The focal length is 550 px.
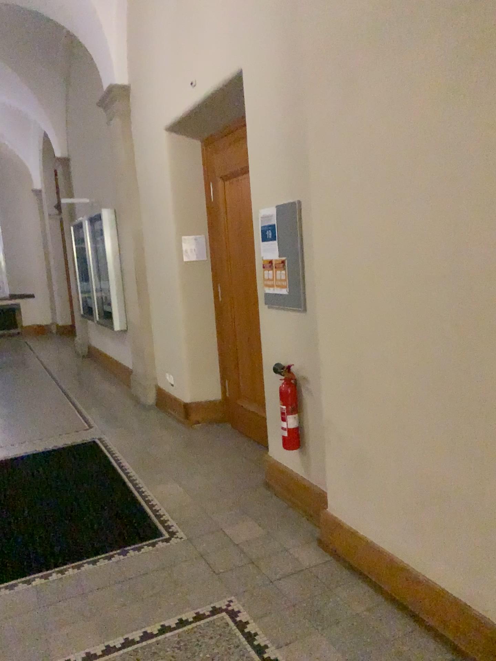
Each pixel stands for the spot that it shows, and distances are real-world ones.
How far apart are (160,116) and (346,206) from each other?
2.92 meters

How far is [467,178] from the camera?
1791 millimetres

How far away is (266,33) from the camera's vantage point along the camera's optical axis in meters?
3.03

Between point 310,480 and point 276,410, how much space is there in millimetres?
446

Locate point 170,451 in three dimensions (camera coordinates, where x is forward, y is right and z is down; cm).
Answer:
(434, -60, 102)

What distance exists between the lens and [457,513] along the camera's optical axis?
2016 millimetres

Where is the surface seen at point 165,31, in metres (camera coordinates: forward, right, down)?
(4.43, -0.66, -2.36)

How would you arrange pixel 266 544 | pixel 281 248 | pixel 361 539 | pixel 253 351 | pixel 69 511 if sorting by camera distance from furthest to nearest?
pixel 253 351 > pixel 69 511 > pixel 281 248 > pixel 266 544 > pixel 361 539

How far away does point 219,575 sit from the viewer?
2.63 metres

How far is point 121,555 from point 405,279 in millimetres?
2034

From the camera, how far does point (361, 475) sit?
2529 mm

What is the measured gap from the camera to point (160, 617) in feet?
7.74

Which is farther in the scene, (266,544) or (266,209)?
(266,209)

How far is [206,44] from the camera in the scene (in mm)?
3734

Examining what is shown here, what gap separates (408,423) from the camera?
2199 mm

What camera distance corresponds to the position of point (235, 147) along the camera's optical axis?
14.3 ft

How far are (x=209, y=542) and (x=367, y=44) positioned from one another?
98.4 inches

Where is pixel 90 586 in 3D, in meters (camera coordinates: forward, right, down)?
(2.62, -0.75, 1.26)

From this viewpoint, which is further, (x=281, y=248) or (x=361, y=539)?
(x=281, y=248)

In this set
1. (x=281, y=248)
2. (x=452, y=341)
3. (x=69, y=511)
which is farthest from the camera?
(x=69, y=511)

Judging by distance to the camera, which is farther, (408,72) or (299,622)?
(299,622)

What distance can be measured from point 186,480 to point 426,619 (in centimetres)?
196

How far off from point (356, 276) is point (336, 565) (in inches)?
55.2
